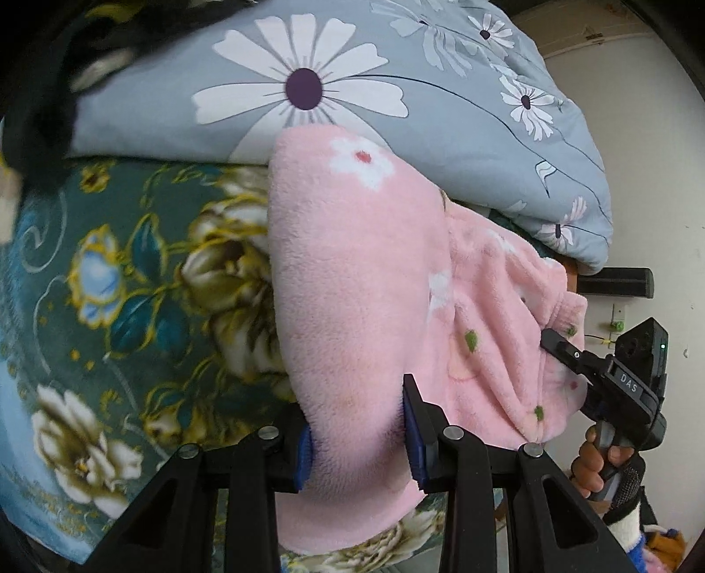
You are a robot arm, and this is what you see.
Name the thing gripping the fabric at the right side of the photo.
A black handheld gripper

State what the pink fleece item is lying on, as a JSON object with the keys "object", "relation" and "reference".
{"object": "pink fleece item", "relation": "on", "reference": "green floral fabric"}

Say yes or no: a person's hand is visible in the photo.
Yes

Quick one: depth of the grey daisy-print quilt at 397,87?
Approximately 189 millimeters

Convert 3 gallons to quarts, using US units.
12 quarts

